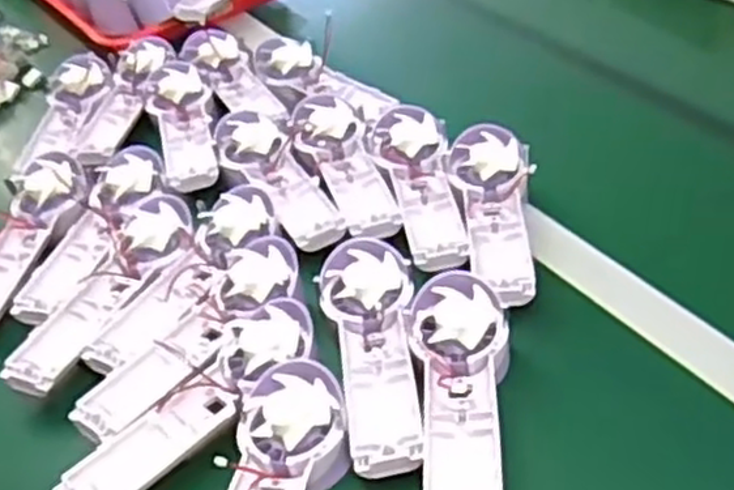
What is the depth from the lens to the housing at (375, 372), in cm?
55.6
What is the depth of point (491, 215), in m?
0.633
